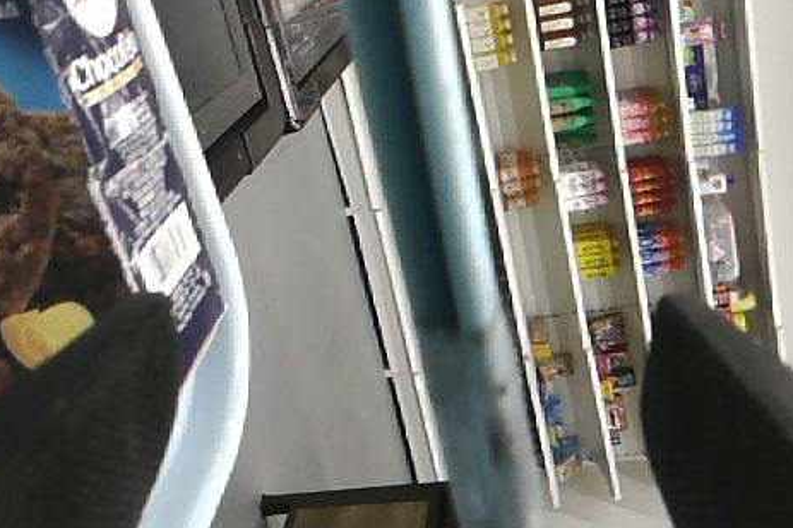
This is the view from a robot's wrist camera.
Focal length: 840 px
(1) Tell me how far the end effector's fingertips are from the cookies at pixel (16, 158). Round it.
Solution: 14cm
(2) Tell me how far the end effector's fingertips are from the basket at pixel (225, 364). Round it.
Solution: 17cm
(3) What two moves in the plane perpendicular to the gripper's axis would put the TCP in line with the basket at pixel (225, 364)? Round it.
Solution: left by 6cm, down by 10cm
